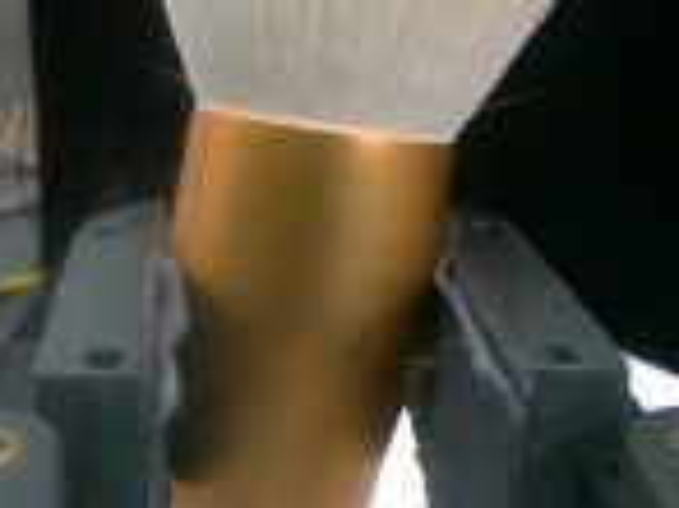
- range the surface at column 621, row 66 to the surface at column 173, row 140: 65.9 cm
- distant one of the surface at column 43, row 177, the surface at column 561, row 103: the surface at column 43, row 177
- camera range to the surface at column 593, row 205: 106.2 cm
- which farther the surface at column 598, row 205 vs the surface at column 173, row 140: the surface at column 173, row 140
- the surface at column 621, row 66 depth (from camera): 99.8 cm
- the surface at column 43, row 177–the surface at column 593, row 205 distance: 78.2 cm
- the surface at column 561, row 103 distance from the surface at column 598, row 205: 11.0 cm
